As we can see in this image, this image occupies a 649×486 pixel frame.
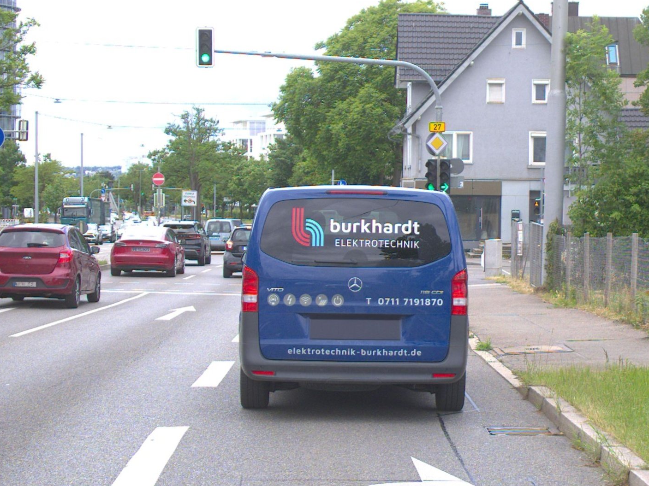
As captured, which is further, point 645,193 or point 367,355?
point 645,193

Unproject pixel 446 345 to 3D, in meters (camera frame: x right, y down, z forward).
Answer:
(0.93, 0.77, 11.95)

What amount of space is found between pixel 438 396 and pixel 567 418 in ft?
3.54

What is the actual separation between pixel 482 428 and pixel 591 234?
20401mm

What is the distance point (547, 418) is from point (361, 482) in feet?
12.3

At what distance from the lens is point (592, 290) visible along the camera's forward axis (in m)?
28.6

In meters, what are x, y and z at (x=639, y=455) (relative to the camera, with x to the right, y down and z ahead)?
(2.00, 1.34, 10.01)

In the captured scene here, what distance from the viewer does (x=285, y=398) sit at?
42.1ft

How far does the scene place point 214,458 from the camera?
1058 cm

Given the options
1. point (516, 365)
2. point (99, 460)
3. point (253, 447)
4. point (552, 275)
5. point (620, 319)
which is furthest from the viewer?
point (552, 275)

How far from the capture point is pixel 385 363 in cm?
1196

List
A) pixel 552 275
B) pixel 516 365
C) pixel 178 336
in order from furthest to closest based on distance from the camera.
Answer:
1. pixel 552 275
2. pixel 178 336
3. pixel 516 365

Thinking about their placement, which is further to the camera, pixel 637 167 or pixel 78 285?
pixel 637 167

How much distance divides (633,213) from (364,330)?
20673 mm

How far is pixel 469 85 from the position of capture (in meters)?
74.5

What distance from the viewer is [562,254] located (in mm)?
32392

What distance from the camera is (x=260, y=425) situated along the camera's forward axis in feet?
39.9

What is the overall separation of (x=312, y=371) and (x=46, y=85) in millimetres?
23000

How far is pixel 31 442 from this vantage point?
11268mm

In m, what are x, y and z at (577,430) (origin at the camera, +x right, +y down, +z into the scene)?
(1.89, 1.39, 11.74)

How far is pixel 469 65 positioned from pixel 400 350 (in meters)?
66.6

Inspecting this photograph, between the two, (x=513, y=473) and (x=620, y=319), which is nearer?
(x=513, y=473)

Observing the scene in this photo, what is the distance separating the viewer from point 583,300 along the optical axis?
93.9 ft
